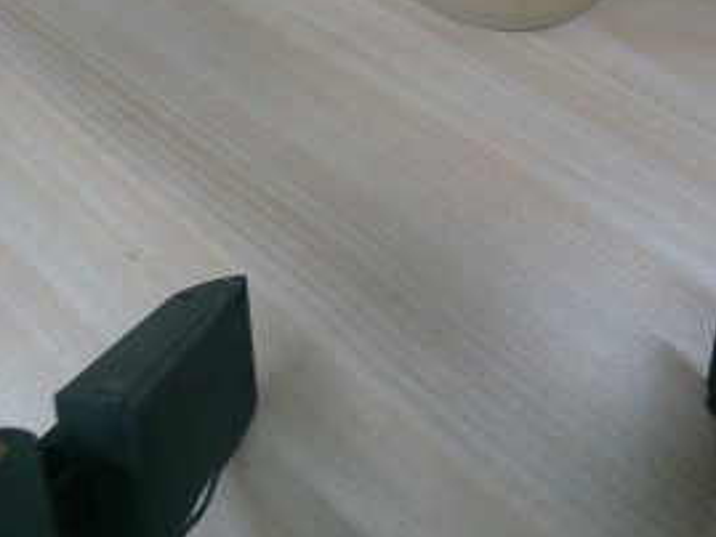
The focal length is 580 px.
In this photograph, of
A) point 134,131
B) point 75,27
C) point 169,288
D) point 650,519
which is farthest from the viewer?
point 75,27

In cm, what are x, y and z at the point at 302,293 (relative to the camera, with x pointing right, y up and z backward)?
(-1.0, -0.5, -11.4)

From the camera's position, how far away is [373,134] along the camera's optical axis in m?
0.132

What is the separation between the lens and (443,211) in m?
0.120

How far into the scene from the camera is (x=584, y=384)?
0.323ft

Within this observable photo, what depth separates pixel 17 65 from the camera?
0.511 feet

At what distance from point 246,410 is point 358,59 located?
0.089 meters

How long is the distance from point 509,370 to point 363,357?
0.027 meters

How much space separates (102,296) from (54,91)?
2.44 inches

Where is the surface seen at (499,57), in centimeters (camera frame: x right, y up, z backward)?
(3.5, 5.2, -13.9)

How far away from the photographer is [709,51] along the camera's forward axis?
0.133 metres

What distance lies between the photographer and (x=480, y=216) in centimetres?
11.8

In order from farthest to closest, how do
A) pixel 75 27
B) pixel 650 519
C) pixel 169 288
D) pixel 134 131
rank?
pixel 75 27
pixel 134 131
pixel 169 288
pixel 650 519

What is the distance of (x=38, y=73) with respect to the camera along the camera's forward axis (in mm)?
154

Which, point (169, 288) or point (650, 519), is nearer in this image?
point (650, 519)

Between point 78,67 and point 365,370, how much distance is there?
0.110m

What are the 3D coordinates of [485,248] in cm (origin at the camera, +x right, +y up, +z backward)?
(2.6, 0.4, -11.4)

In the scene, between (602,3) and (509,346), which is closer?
(509,346)

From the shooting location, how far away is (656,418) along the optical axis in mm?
94

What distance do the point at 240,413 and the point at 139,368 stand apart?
3.0 centimetres

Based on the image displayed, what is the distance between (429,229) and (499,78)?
4.6 centimetres

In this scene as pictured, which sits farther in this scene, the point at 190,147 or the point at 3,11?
the point at 3,11

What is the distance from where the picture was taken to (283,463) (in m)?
0.099
